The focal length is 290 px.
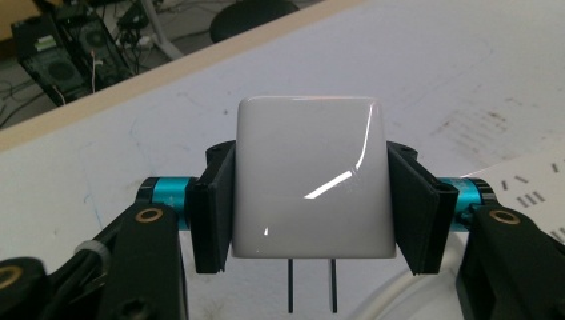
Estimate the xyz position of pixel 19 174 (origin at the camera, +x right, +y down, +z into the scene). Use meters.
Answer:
(-0.255, 0.013, 0.277)

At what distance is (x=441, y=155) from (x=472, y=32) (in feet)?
0.749

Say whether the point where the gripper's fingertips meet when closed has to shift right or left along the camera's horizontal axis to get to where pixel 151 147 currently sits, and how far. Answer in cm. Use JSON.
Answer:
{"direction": "left", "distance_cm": 14.0}

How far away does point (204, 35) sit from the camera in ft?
5.987

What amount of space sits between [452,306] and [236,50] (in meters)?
0.363

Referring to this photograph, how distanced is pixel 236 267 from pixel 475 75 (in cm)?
32.1

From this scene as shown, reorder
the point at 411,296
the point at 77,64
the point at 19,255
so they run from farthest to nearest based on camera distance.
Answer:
the point at 77,64, the point at 19,255, the point at 411,296

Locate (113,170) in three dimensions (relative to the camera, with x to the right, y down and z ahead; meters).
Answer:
(-0.159, 0.009, 0.271)

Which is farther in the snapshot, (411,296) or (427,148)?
(427,148)

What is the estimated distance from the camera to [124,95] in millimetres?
357

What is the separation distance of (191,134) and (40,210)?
14.3cm

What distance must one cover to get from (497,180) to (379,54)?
0.712 feet

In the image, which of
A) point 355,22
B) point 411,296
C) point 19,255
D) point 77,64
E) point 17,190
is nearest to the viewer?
point 411,296

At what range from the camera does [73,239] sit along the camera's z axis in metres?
0.229

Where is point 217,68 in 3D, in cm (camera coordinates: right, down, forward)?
(-8.2, -11.5, 36.4)

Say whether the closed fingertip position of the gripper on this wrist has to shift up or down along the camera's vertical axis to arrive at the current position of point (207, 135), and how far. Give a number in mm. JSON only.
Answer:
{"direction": "up", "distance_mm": 32}

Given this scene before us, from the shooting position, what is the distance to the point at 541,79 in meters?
0.307

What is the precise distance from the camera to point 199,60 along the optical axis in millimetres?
387

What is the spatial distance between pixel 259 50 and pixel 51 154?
26.3 centimetres

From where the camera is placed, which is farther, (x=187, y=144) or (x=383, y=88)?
(x=383, y=88)

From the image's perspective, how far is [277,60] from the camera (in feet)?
1.198

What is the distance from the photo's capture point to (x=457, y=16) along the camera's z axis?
40.2 centimetres

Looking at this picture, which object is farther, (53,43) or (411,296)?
(53,43)

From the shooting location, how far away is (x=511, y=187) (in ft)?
0.640

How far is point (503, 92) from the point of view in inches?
11.75

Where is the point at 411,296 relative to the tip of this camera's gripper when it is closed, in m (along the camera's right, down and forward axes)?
(0.073, 0.080, 0.071)

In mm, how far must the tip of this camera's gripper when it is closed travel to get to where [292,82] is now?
241
